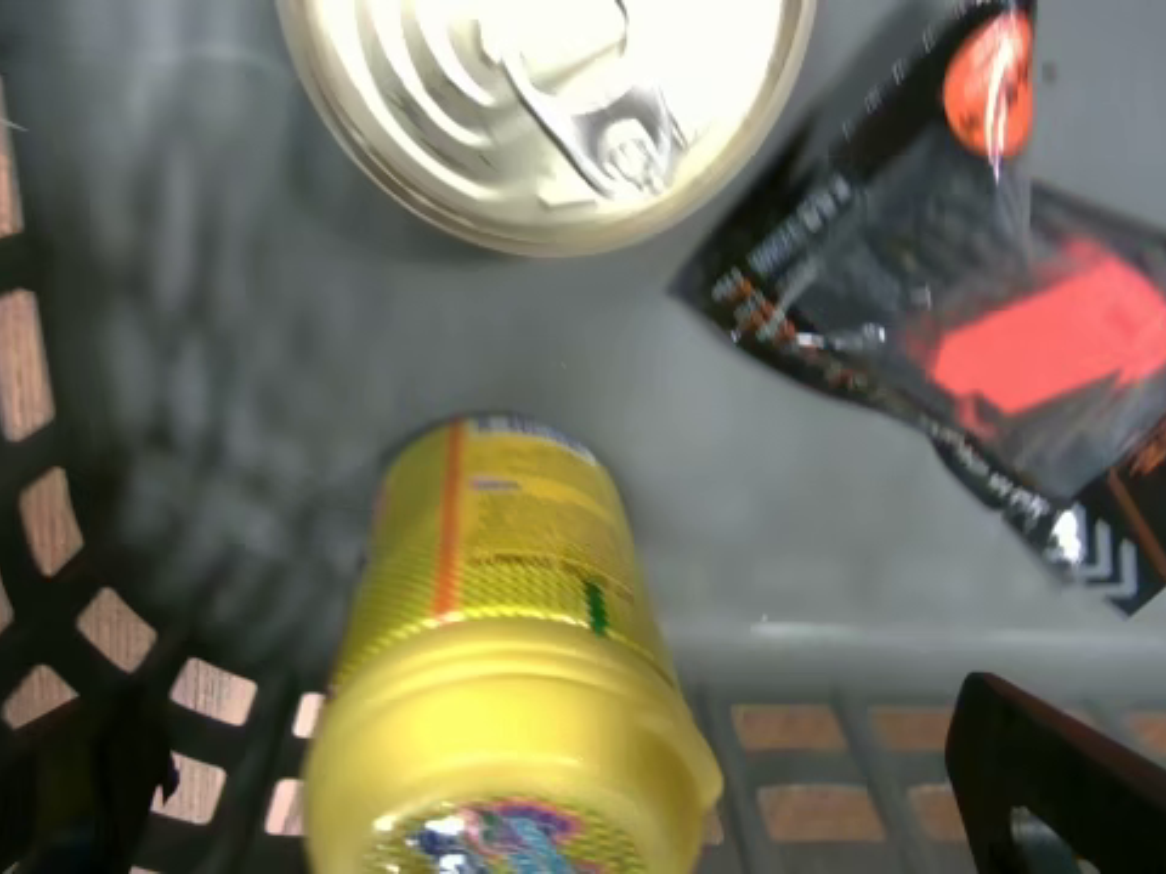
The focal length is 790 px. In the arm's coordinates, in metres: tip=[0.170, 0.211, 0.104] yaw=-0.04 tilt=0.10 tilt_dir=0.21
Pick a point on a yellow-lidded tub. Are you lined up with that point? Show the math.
Yellow-lidded tub: at (511, 756)
Going straight down, the gripper lands at: (548, 701)
Error right in the picture ≈ -0.005 m
Error up in the picture ≈ -0.003 m
Picture right, in the arm's axes = (cos(yaw), sin(yaw)) = (cos(-0.04), sin(-0.04)) = (0.999, -0.040)
Picture up, in the arm's axes = (-sin(yaw), cos(yaw)) = (0.040, 0.999)
Move = error right × picture right + error up × picture up = -0.005 × (0.999, -0.040) + (-0.003) × (0.040, 0.999) = (-0.005, -0.003) m
New position = tip + move = (0.170, 0.211) + (-0.005, -0.003) = (0.165, 0.208) m
Distance to move = √((-0.005)² + (-0.003)²) = 0.006 m
Lined up (within 0.02 m)? 0.006 < 0.02, so yes
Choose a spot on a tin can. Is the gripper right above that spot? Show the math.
Tin can: at (547, 120)
Going straight down, the gripper lands at: (548, 701)
Error right in the picture ≈ 0.004 m
Error up in the picture ≈ 0.064 m
Picture right, in the arm's axes = (cos(yaw), sin(yaw)) = (cos(-0.04), sin(-0.04)) = (0.999, -0.040)
Picture up, in the arm's axes = (-sin(yaw), cos(yaw)) = (0.040, 0.999)
Move = error right × picture right + error up × picture up = 0.004 × (0.999, -0.040) + 0.064 × (0.040, 0.999) = (0.007, 0.064) m
New position = tip + move = (0.170, 0.211) + (0.007, 0.064) = (0.177, 0.275) m
Distance to move = √(0.007² + 0.064²) = 0.064 m
Lined up (within 0.02 m)? 0.064 ≥ 0.02, so no
